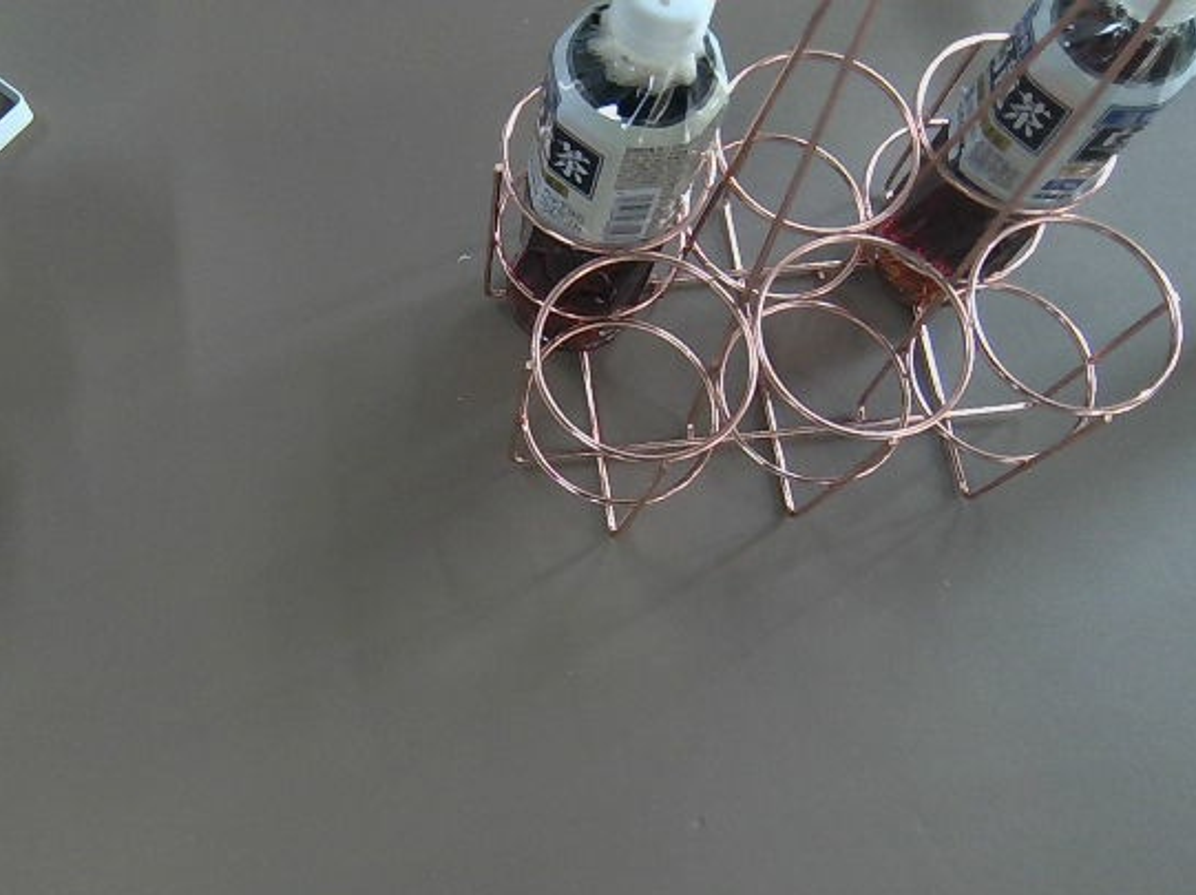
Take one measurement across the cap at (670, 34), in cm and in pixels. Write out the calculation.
True size ≈ 2.9 cm
Edges: (611, 34), (704, 34)
Size in the image = 704 - 611 = 93 px
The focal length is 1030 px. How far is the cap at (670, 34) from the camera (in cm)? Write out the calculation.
Depth = focal length · true size / size in the image = 1030 · 2.9 / 93 = 32.1 cm
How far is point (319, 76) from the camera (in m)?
0.551
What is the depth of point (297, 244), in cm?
52.4
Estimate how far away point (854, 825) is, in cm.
46.0
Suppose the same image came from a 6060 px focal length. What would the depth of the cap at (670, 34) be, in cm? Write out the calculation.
Depth = focal length · true size / size in the image = 6060 · 2.9 / 93 = 189.0 cm
